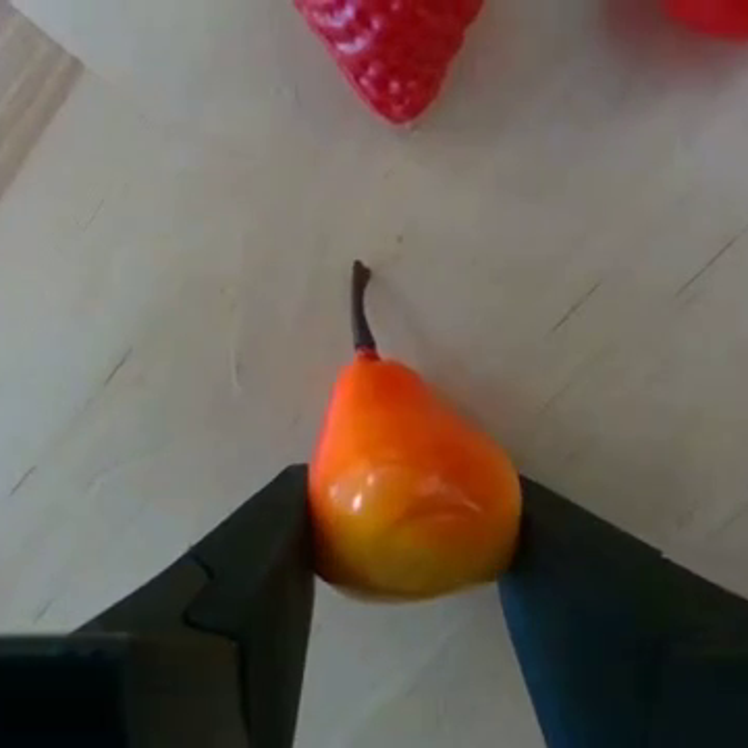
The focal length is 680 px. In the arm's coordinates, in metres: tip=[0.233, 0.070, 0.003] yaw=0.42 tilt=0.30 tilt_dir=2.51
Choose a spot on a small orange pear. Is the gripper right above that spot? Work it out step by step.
Small orange pear: pixel (404, 468)
Spot straight below the gripper: (404, 497)
Error right in the picture: about 0.001 m
Error up in the picture: about 0.009 m
Picture right, in the arm's axes = (cos(yaw), sin(yaw)) = (cos(0.42), sin(0.42)) = (0.913, 0.408)
Picture up, in the arm's axes = (-sin(yaw), cos(yaw)) = (-0.408, 0.913)
Move = error right * picture right + error up * picture up = 0.001 * (0.913, 0.408) + 0.009 * (-0.408, 0.913) = (-0.003, 0.009) m
Goal = tip + move = (0.233, 0.070) + (-0.003, 0.009) = (0.230, 0.079) m
Distance to move = sqrt((-0.003)^2 + 0.009^2) = 0.009 m
Lined up (within 0.02 m)? 0.009 < 0.02, so yes
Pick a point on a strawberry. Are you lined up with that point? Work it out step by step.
Strawberry: pixel (389, 48)
Spot straight below the gripper: (404, 497)
Error right in the picture: about -0.001 m
Error up in the picture: about 0.063 m
Picture right, in the arm's axes = (cos(yaw), sin(yaw)) = (cos(0.42), sin(0.42)) = (0.913, 0.408)
Picture up, in the arm's axes = (-sin(yaw), cos(yaw)) = (-0.408, 0.913)
Move = error right * picture right + error up * picture up = -0.001 * (0.913, 0.408) + 0.063 * (-0.408, 0.913) = (-0.027, 0.057) m
Goal = tip + move = (0.233, 0.070) + (-0.027, 0.057) = (0.206, 0.127) m
Distance to move = sqrt((-0.027)^2 + 0.057^2) = 0.063 m
Lined up (within 0.02 m)? 0.063 >= 0.02, so no
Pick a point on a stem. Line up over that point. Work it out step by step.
Stem: pixel (358, 310)
Spot straight below the gripper: (404, 497)
Error right in the picture: about -0.008 m
Error up in the picture: about 0.030 m
Picture right, in the arm's axes = (cos(yaw), sin(yaw)) = (cos(0.42), sin(0.42)) = (0.913, 0.408)
Picture up, in the arm's axes = (-sin(yaw), cos(yaw)) = (-0.408, 0.913)
Move = error right * picture right + error up * picture up = -0.008 * (0.913, 0.408) + 0.030 * (-0.408, 0.913) = (-0.020, 0.024) m
Goal = tip + move = (0.233, 0.070) + (-0.020, 0.024) = (0.213, 0.094) m
Distance to move = sqrt((-0.020)^2 + 0.024^2) = 0.031 m
Lined up before the move (within 0.02 m)? 0.031 >= 0.02, so no
